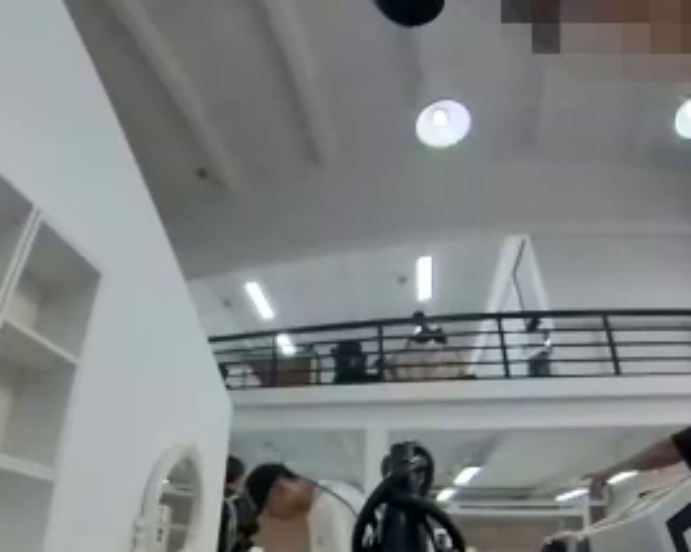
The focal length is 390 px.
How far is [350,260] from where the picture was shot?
6210 millimetres

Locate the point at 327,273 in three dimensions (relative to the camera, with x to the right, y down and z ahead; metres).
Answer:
(-0.267, -0.041, 6.278)

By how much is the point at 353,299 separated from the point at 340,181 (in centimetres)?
182.4

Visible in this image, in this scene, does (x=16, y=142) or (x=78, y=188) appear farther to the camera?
(x=78, y=188)

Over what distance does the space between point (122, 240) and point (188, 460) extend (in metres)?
1.123

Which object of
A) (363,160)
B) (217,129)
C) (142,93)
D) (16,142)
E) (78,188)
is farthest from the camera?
(363,160)

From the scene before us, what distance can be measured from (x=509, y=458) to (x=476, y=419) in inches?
65.84

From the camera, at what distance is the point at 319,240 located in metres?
5.855

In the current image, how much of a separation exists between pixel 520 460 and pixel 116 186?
18.208ft

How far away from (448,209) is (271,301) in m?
2.910

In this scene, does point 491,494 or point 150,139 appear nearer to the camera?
point 150,139

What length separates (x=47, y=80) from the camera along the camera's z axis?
1.206 metres

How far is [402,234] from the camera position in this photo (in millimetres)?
6012

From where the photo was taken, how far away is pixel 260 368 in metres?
4.741

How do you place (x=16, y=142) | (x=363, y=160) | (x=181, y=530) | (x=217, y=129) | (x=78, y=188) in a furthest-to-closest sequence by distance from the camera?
1. (x=363, y=160)
2. (x=217, y=129)
3. (x=181, y=530)
4. (x=78, y=188)
5. (x=16, y=142)

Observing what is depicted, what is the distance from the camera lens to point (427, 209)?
6023mm

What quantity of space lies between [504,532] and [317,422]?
306.8 centimetres

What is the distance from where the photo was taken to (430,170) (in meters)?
5.800

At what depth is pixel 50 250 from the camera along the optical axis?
873 millimetres

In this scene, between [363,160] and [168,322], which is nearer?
[168,322]

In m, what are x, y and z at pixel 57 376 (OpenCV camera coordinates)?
(-0.723, 0.224, 0.792)

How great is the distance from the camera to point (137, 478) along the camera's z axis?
4.146 feet

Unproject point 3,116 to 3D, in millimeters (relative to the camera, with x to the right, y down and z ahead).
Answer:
(-979, -611, 951)
